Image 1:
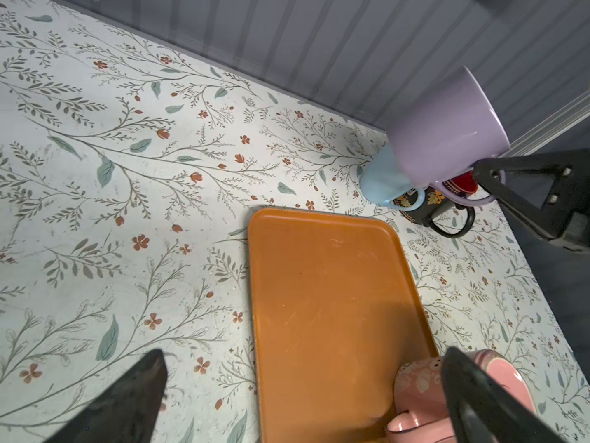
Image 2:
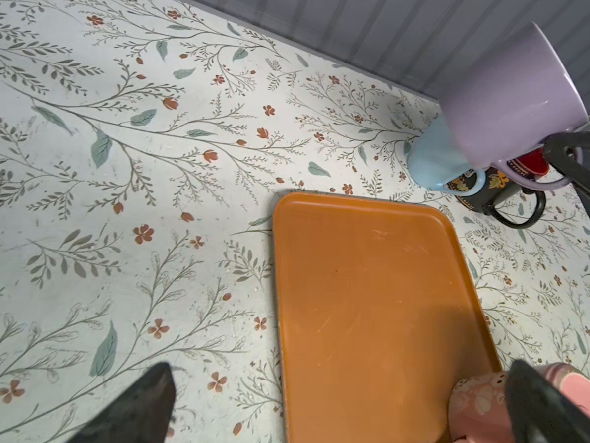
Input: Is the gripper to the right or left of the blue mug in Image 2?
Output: left
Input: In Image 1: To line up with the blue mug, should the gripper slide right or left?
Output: right
